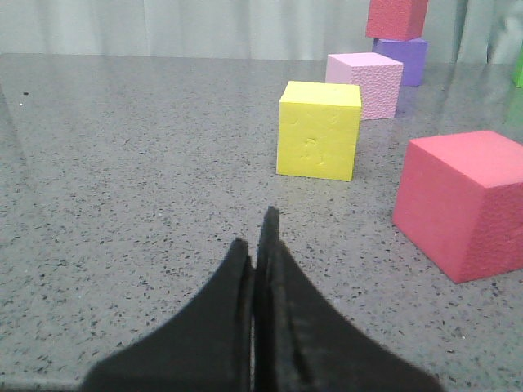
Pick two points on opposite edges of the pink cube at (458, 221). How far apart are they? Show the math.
Actual size ≈ 8.8 cm
Edges: (458, 134), (458, 282)
Size in pixels = 282 − 134 = 148 px
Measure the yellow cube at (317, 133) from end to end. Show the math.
Actual size ≈ 8.0 cm
Edges: (313, 176), (322, 83)
Size in pixels = √((322 − 313)² + (176 − 83)²) = 93 px
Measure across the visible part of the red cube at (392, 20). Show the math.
Actual size ≈ 7.8 cm
Edges: (368, 20), (424, 20)
Size in pixels = 424 − 368 = 56 px
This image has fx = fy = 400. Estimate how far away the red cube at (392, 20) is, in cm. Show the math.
Distance from the camera = focal length × actual size / size in pixels = 400 × 7.8 / 56 = 55.7 cm
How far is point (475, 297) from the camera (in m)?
0.208
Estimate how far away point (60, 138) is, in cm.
38.7
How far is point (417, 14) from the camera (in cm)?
55.1
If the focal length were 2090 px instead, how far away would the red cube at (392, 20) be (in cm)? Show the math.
Distance from the camera = focal length × actual size / size in pixels = 2090 × 7.8 / 56 = 291.1 cm
